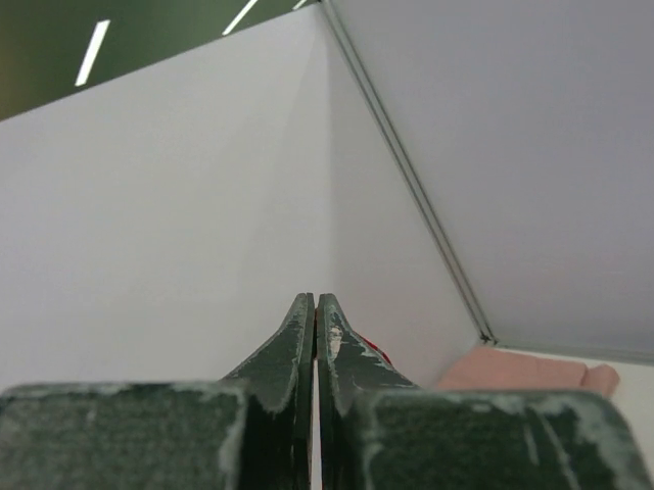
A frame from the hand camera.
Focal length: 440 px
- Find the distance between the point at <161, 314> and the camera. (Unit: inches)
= 29
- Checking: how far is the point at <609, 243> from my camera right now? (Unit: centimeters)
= 86
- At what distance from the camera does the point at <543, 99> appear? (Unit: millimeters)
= 805
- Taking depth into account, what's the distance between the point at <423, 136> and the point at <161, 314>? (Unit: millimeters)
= 683
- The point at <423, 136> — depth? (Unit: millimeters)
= 1021
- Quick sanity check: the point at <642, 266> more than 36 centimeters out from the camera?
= yes
